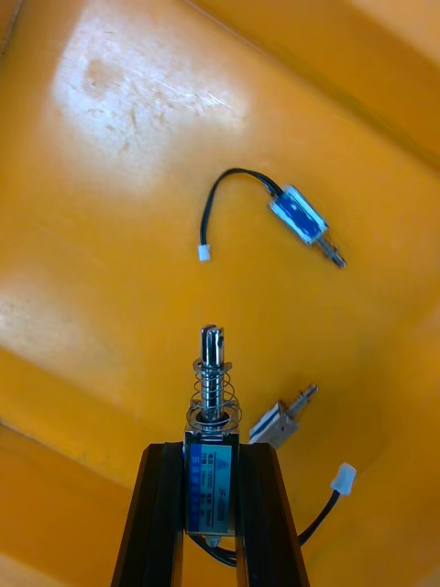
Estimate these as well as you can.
(1) What's the distance to the surface at (105, 511) from the camera position in centimetres?
Solution: 22.6 cm.
(2) Tell me the distance from the camera to the surface at (257, 247). Give it in centimetres.
Solution: 19.8 cm.
(3) Can you tell how far the spring is from the camera in centimetres?
Solution: 9.1 cm.
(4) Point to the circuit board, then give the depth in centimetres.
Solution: No circuit board visible.
